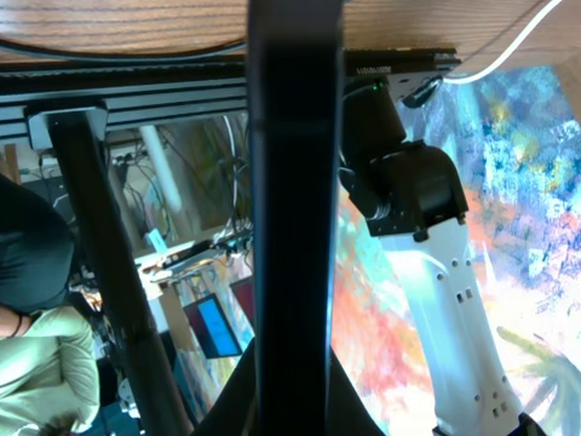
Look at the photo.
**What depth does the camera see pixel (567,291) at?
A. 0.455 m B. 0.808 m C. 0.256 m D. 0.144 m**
B. 0.808 m

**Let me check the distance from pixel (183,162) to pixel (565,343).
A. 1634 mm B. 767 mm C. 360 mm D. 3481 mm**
A. 1634 mm

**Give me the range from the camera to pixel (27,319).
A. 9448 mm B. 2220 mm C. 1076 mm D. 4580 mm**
C. 1076 mm

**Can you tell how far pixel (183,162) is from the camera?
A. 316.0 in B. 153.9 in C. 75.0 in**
C. 75.0 in

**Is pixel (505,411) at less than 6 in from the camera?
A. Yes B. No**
B. No

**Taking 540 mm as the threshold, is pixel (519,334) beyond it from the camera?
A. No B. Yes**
B. Yes

